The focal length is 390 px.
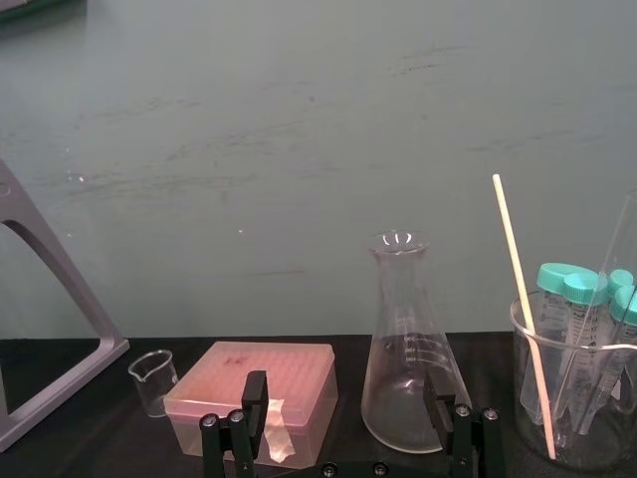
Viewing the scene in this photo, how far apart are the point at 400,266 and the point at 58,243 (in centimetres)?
36.9

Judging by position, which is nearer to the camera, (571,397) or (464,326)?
(571,397)

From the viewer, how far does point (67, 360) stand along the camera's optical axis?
49.0 cm

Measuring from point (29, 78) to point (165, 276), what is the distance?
0.444m

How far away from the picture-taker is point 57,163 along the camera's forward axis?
2.547ft

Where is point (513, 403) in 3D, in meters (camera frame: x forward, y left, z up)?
(0.307, -0.150, -0.125)

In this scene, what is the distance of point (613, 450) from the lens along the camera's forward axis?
240mm

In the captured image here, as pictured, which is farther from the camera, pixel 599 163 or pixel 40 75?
pixel 40 75

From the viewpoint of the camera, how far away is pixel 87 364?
441 millimetres

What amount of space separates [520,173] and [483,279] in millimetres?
181

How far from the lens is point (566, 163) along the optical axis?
1.861 feet

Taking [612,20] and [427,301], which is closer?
[427,301]

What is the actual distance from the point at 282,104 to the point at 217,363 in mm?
448

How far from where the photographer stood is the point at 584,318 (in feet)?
0.736

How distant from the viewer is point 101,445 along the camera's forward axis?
0.339 meters

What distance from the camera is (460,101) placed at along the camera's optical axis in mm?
571

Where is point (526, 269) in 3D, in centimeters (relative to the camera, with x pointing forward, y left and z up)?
(63.1, -33.0, -3.9)
